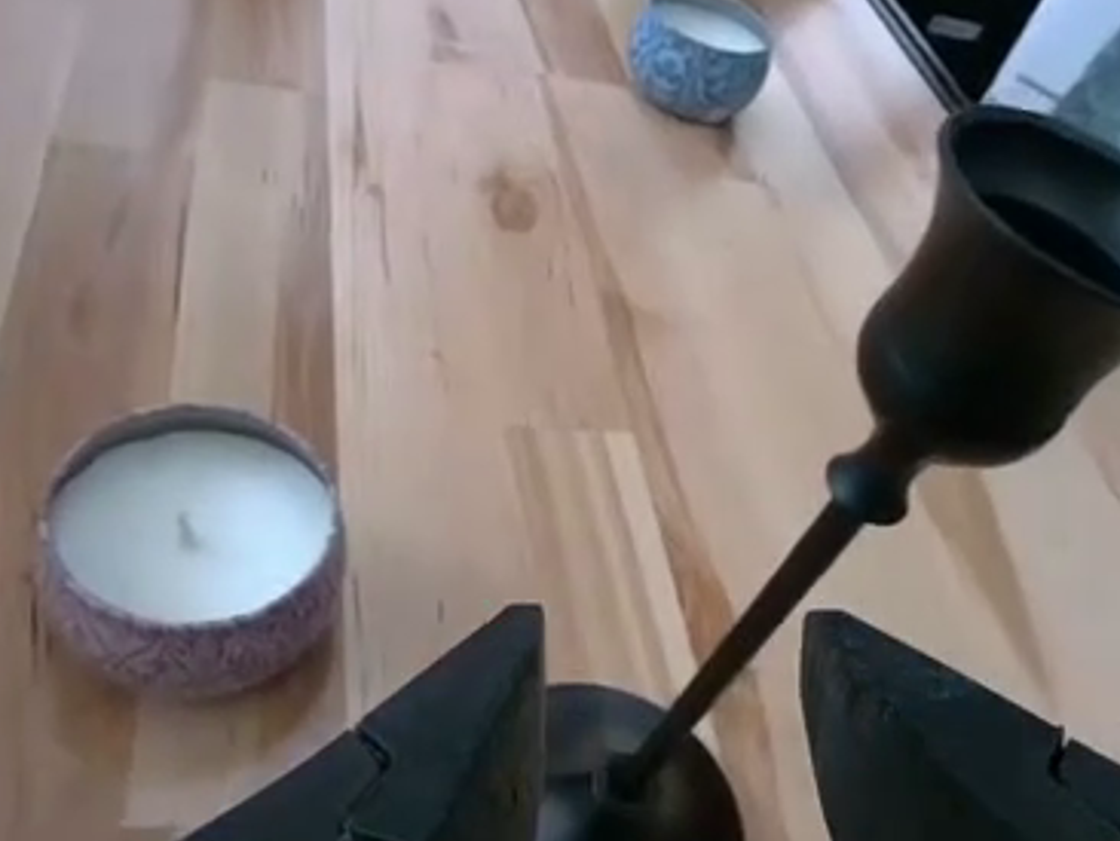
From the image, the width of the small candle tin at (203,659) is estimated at 5.9 cm.
